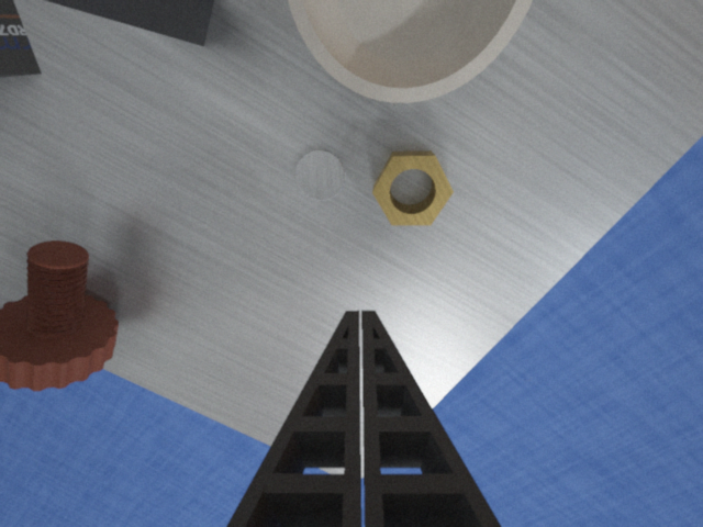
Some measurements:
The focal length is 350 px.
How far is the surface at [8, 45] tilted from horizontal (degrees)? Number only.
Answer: 31
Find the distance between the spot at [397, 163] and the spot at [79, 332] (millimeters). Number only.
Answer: 162
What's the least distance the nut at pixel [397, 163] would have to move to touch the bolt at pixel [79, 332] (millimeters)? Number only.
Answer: 122
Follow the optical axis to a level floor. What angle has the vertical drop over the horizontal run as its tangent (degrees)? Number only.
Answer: 64
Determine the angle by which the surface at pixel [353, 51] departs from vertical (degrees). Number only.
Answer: 39
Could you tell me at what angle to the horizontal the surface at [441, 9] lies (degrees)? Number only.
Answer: 0
